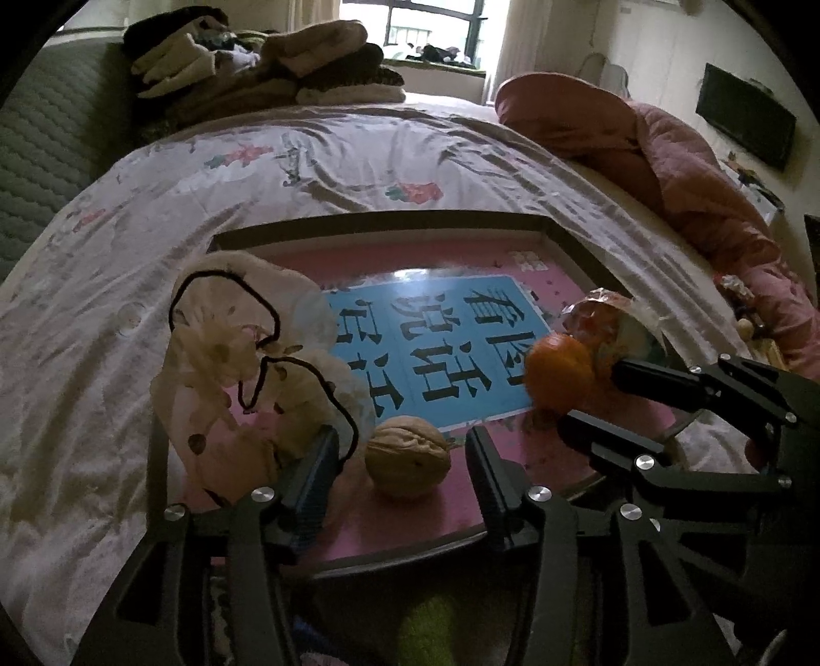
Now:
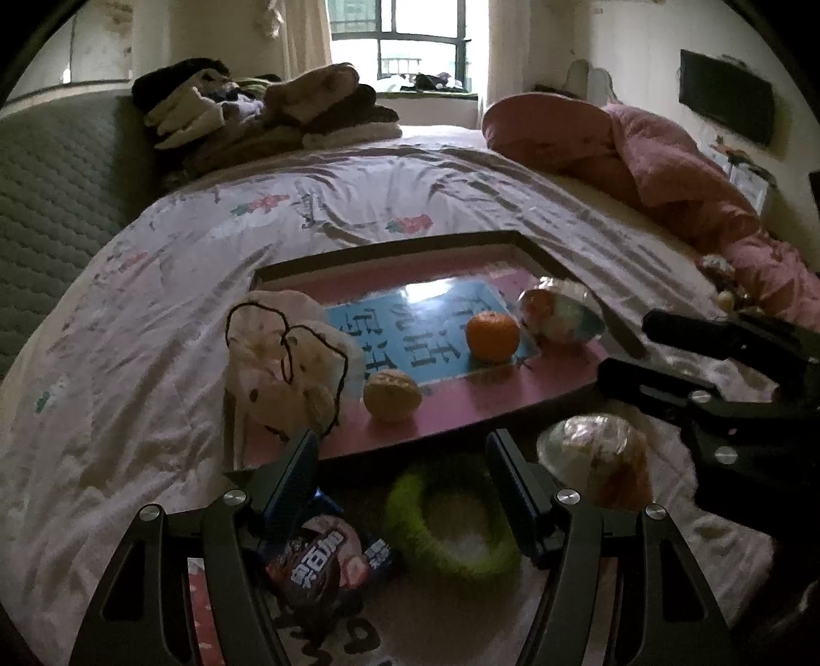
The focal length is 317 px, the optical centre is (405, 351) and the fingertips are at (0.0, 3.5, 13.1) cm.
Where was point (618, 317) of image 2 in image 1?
[671, 345]
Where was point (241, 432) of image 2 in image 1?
[177, 491]
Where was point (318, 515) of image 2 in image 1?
[302, 651]
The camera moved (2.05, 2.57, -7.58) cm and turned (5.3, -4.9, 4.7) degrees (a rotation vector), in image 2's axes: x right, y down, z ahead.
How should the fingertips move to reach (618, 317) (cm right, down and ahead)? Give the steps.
In image 1: (671, 345)
Lens distortion: too large to triangulate
Estimated depth ≈ 22.0 cm
Right of the camera ≈ 17.8 cm
Down from the camera ≈ -2.8 cm
From the fingertips = (right, down, depth) - fingertips = (17.8, -2.8, 22.0) - (0.0, 3.5, 13.1) = (17.8, -6.3, 8.9) cm
If I closed now, would that point be between the fingertips? no
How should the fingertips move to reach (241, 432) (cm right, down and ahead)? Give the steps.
In image 1: (177, 491)
Lens distortion: too large to triangulate
Estimated depth ≈ 17.4 cm
Right of the camera ≈ -10.2 cm
Down from the camera ≈ 5.1 cm
From the fingertips = (right, down, depth) - fingertips = (-10.2, 5.1, 17.4) - (0.0, 3.5, 13.1) = (-10.2, 1.6, 4.3) cm
If I closed now, would that point be between the fingertips? no
